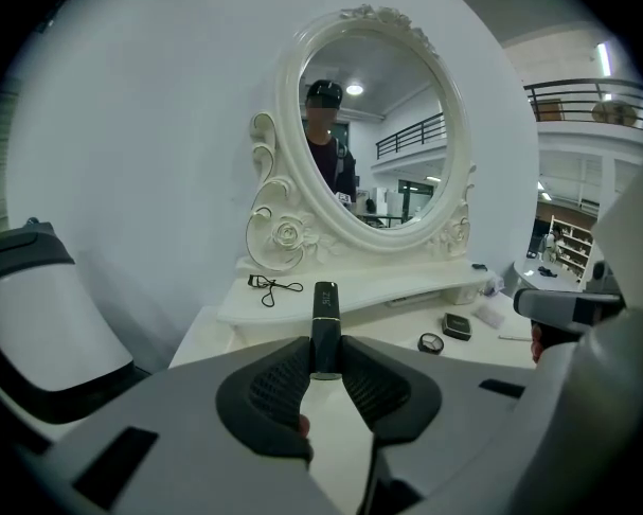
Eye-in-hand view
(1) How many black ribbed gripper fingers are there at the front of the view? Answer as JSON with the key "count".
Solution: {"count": 2}
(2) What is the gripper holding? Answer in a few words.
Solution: A small dark tube
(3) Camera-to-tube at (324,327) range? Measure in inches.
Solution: 4.2 inches
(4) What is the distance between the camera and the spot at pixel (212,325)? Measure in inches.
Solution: 12.2 inches
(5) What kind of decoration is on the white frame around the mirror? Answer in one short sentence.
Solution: The frame has raised, carved-looking flowers and curling scrolls.
